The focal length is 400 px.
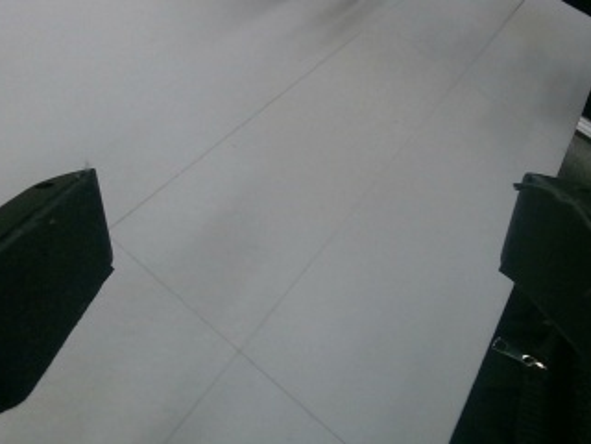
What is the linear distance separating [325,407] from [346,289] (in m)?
0.06

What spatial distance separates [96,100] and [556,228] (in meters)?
0.25

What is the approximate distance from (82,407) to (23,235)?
0.14 metres

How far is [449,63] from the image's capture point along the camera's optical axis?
1.208 ft

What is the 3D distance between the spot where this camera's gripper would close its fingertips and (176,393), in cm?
11.9

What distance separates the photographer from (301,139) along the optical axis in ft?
0.90

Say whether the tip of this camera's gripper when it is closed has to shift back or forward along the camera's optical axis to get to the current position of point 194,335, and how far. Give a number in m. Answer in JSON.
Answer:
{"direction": "forward", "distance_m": 0.084}

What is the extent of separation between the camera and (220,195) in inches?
9.24

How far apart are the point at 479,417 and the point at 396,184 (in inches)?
5.75

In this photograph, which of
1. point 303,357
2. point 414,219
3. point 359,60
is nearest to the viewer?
point 303,357

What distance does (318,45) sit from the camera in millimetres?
331

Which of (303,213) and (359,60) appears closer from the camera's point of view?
(303,213)

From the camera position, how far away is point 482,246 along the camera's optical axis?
0.27 meters

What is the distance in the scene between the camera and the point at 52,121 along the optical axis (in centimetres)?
22.9

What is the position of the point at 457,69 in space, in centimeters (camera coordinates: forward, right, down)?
(36.7, 14.5, -13.8)

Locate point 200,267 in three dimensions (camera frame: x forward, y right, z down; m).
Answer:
(0.210, -0.050, 0.024)

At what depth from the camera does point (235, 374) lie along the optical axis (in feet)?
0.61

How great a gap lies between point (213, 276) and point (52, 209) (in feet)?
0.47

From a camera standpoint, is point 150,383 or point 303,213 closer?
point 150,383

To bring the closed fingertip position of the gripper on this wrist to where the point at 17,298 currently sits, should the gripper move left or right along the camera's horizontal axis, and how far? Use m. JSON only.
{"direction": "left", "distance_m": 0.044}

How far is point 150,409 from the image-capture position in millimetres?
171

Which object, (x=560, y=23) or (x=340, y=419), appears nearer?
(x=340, y=419)

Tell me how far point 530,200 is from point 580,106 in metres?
0.39

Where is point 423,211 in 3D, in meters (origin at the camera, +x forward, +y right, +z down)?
(0.271, 0.085, -0.007)

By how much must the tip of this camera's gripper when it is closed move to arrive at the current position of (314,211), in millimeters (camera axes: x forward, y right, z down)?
(139, 11, -2)

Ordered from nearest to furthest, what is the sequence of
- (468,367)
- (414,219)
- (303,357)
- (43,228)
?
(43,228)
(303,357)
(468,367)
(414,219)

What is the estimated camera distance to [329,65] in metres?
0.32
